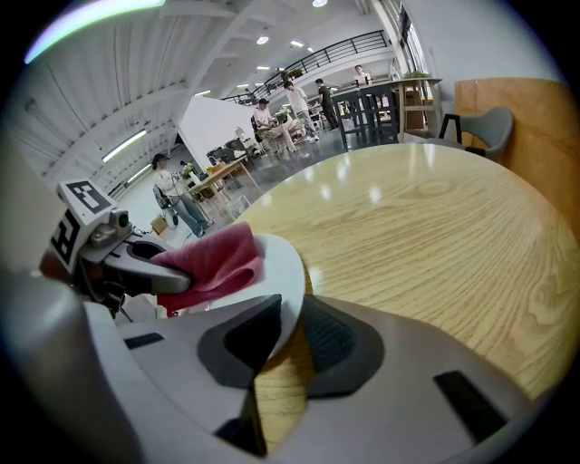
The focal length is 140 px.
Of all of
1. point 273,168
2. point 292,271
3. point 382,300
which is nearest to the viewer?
point 382,300

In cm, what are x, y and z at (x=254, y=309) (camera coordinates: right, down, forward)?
(-2.4, 5.2, 7.6)

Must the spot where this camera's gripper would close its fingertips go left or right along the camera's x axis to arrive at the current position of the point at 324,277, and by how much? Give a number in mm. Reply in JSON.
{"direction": "right", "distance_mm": 37}

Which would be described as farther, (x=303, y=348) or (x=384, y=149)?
(x=384, y=149)

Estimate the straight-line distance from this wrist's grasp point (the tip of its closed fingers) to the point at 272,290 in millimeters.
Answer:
23

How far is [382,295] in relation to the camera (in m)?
0.086

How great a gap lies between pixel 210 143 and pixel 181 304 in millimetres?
5259

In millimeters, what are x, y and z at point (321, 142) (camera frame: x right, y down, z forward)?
(673, -1915, 2789)

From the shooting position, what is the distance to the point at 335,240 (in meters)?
0.143

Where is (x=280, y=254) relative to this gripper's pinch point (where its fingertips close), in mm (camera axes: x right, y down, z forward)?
(-5, -23, 34)

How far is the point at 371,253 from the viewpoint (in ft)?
0.377

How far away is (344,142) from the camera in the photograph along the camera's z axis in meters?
1.917

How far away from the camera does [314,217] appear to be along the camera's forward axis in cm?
18.3

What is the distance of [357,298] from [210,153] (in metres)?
5.015

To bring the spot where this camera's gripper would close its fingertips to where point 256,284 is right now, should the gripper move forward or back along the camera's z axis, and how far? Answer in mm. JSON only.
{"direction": "forward", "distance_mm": 41}

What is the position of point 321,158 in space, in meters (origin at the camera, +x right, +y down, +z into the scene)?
(0.473, -1.097, 2.026)

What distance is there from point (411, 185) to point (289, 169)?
7.653ft

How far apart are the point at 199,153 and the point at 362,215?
16.898ft

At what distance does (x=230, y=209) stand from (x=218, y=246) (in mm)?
2140

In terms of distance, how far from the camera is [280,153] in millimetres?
3117

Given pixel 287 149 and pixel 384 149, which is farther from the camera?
pixel 287 149

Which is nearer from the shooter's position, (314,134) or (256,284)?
(256,284)

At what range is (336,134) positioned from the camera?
9.604 feet

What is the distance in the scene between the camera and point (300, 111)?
2.571 m

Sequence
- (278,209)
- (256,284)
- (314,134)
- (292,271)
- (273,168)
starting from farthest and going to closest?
(314,134)
(273,168)
(278,209)
(256,284)
(292,271)

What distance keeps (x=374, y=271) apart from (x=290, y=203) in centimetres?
17.0

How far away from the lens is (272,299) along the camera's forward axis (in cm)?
9.4
